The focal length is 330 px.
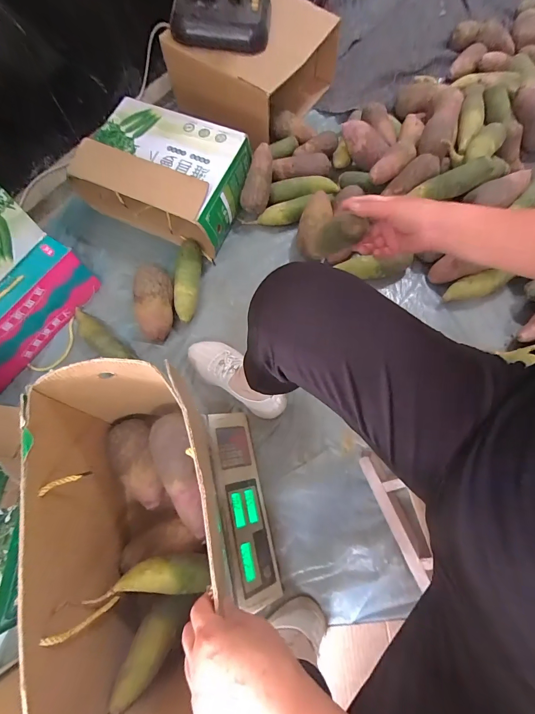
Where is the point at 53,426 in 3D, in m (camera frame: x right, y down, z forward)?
(-0.260, 0.085, 0.404)

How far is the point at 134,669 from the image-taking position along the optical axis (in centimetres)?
39.2

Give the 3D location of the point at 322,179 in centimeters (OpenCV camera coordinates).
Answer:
(14.3, -46.3, 87.0)

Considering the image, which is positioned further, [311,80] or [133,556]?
[311,80]

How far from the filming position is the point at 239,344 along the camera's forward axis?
777 millimetres

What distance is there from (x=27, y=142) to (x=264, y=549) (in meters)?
1.18

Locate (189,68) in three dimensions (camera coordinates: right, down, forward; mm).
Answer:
(-209, -773, 893)

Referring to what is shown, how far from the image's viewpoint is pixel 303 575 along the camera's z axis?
0.62m

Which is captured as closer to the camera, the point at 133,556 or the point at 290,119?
the point at 133,556

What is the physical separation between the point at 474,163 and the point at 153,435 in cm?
84.9

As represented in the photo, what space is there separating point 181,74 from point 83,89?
10.54 inches

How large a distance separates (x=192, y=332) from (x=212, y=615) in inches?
22.06

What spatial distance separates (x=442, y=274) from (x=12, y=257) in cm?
93.9

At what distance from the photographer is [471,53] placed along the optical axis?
1023 mm

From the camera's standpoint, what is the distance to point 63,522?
1.253ft

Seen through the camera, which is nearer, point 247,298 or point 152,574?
point 152,574

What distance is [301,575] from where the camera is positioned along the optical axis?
24.25 inches

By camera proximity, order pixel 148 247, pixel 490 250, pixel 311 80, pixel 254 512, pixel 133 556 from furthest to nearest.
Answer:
pixel 311 80
pixel 148 247
pixel 254 512
pixel 133 556
pixel 490 250

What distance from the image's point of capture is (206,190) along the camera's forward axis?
0.73m

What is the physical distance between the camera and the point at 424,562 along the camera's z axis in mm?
597

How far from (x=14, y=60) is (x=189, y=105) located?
1.429 ft

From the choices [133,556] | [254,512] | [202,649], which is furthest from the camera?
[254,512]

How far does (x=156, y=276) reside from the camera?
750 mm
